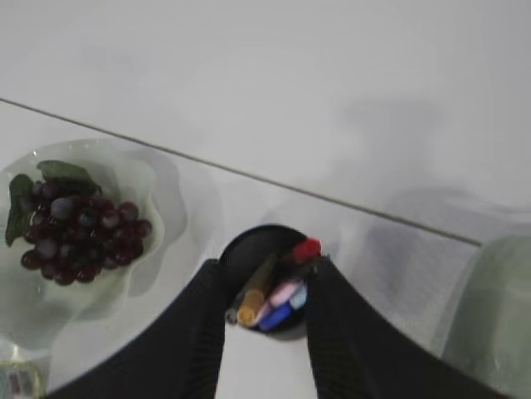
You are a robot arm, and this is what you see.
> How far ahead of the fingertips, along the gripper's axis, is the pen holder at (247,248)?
0.171 m
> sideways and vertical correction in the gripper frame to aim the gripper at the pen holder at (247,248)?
0.010 m left, 0.105 m down
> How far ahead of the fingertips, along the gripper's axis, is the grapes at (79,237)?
0.220 m
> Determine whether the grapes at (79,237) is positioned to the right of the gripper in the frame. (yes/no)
no
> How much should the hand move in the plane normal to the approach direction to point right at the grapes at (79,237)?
0.162 m left, 0.123 m down
